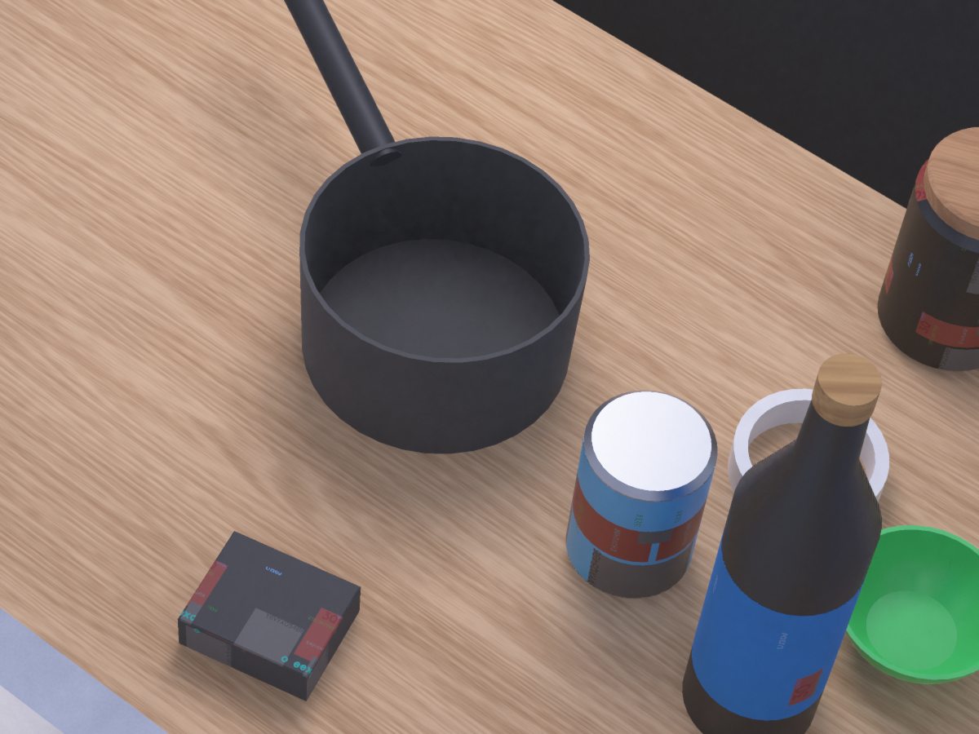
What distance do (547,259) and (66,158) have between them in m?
0.321

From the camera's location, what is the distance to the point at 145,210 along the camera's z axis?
1577 mm

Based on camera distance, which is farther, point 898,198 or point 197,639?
point 898,198

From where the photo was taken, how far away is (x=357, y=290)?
1546mm

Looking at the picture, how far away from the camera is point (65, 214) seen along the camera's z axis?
1570 millimetres

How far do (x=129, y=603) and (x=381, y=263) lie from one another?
0.285m

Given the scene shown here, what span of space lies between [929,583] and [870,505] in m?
0.230

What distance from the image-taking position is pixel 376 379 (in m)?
1.434

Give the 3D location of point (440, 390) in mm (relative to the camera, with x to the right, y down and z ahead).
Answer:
(-28, 13, 1427)

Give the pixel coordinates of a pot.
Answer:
(433, 277)

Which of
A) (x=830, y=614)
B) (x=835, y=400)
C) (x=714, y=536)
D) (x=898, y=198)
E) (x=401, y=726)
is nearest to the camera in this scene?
(x=835, y=400)

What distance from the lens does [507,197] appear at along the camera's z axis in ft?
5.014

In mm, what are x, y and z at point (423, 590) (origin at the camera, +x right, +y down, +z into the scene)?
(-38, 128, 1425)

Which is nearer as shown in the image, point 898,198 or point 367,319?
point 367,319

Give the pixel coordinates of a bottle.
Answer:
(789, 568)

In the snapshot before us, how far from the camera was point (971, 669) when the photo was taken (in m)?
1.378

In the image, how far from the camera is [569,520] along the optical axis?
1.427 m

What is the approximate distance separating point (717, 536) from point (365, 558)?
0.681 ft

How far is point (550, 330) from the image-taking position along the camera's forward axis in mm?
1423
